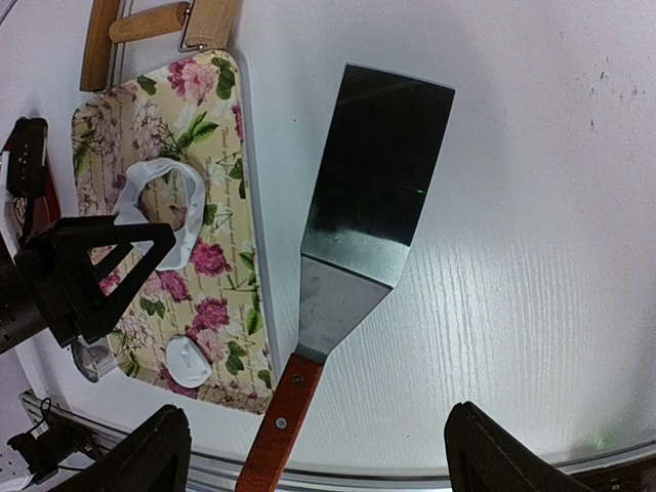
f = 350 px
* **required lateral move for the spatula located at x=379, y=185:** right
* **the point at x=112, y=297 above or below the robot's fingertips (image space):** above
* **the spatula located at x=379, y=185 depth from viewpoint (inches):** 9
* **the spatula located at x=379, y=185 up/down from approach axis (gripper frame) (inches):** 1 up
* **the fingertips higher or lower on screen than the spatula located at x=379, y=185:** lower
